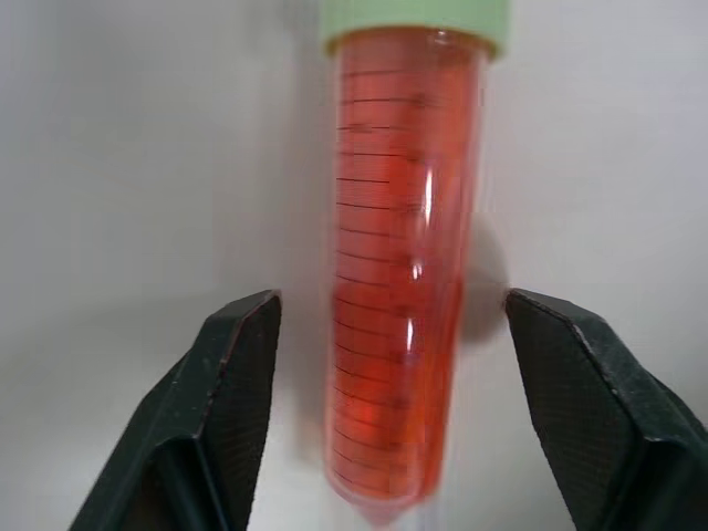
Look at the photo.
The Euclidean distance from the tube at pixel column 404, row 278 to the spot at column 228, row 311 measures 0.035 m.
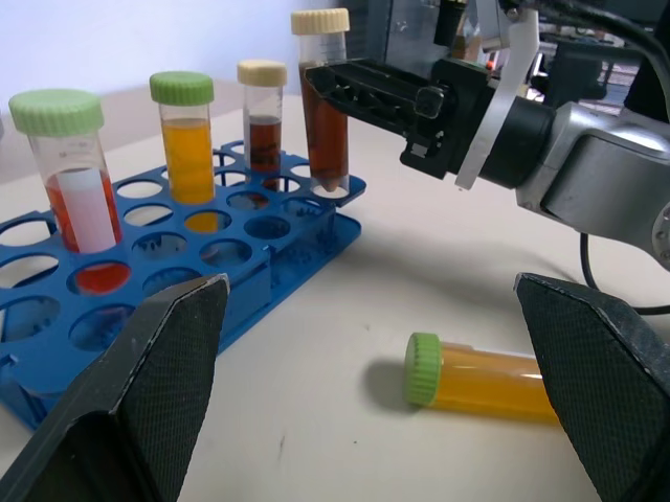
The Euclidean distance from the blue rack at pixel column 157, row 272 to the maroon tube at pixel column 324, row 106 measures 0.138 m.
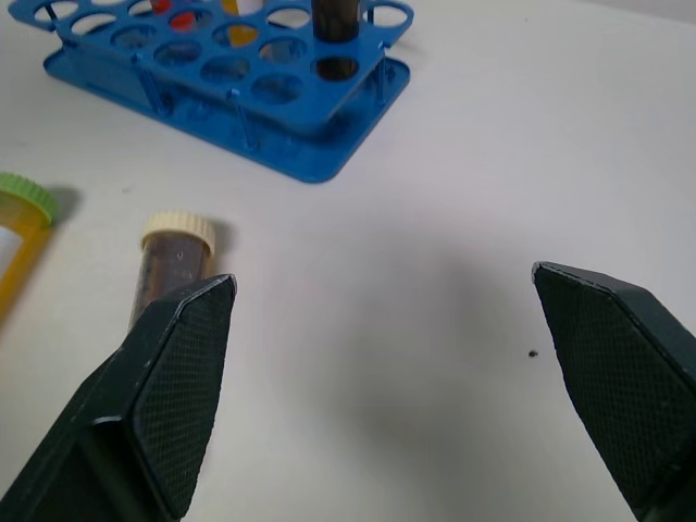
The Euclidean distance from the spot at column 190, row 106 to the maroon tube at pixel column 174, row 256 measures 0.138 m.
